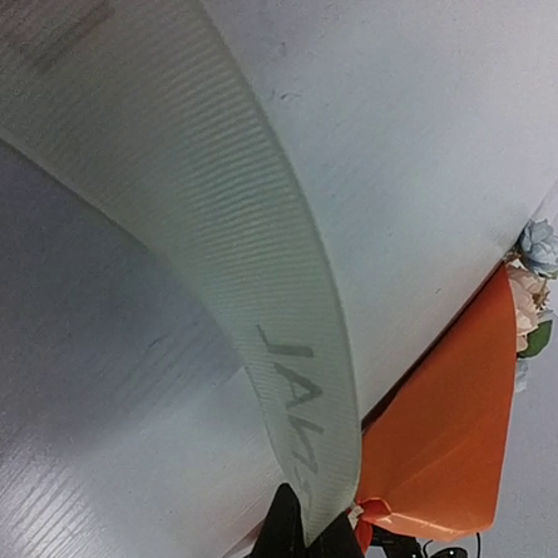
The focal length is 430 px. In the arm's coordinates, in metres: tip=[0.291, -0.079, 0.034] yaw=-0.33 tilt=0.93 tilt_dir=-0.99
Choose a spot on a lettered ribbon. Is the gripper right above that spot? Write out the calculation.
Lettered ribbon: at (233, 275)
Spot straight below the gripper: (220, 407)
Gap right in the picture ≈ 0.012 m
Gap up in the picture ≈ 0.051 m
Picture right, in the arm's axes = (cos(yaw), sin(yaw)) = (cos(-0.33), sin(-0.33)) = (0.946, -0.324)
Picture up, in the arm's axes = (-sin(yaw), cos(yaw)) = (0.324, 0.946)
Move = gap right × picture right + gap up × picture up = 0.012 × (0.946, -0.324) + 0.051 × (0.324, 0.946) = (0.028, 0.044) m
Goal = tip + move = (0.291, -0.079) + (0.028, 0.044) = (0.319, -0.035) m
Length of the move = √(0.028² + 0.044²) = 0.052 m
Lined up (within 0.02 m)? 0.052 ≥ 0.02, so no
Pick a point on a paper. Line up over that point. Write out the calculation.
Paper: at (453, 413)
Spot straight below the gripper: (220, 407)
Gap right in the picture ≈ 0.143 m
Gap up in the picture ≈ -0.224 m
Picture right, in the arm's axes = (cos(yaw), sin(yaw)) = (cos(-0.33), sin(-0.33)) = (0.946, -0.324)
Picture up, in the arm's axes = (-sin(yaw), cos(yaw)) = (0.324, 0.946)
Move = gap right × picture right + gap up × picture up = 0.143 × (0.946, -0.324) + (-0.224) × (0.324, 0.946) = (0.063, -0.258) m
Goal = tip + move = (0.291, -0.079) + (0.063, -0.258) = (0.354, -0.337) m
Length of the move = √(0.063² + (-0.258)²) = 0.266 m
Lined up before the move (within 0.02 m)? 0.266 ≥ 0.02, so no
